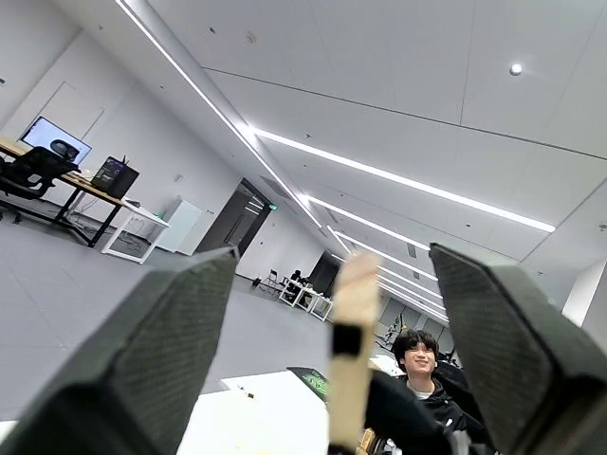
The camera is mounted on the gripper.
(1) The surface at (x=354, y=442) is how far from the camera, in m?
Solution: approx. 0.14 meters
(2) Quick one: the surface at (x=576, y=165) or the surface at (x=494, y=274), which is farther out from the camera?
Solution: the surface at (x=576, y=165)
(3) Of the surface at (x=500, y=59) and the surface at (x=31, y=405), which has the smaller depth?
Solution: the surface at (x=31, y=405)
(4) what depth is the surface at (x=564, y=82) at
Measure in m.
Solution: approx. 1.57 meters
